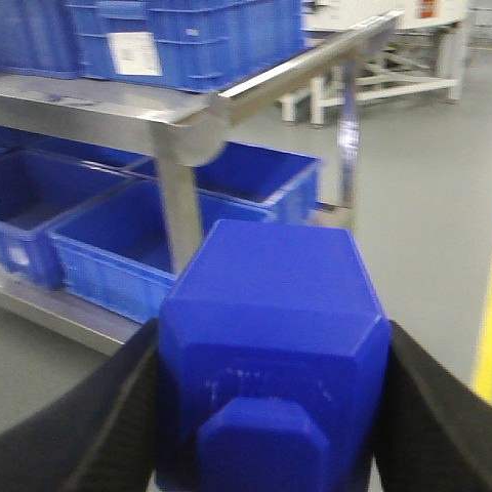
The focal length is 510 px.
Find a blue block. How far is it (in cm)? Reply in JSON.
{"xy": [275, 315], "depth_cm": 10.0}
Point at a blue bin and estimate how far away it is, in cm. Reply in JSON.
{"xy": [3, 204], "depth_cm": 151.9}
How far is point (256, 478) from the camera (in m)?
0.091
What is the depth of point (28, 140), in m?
1.647
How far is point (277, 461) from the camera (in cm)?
9.0
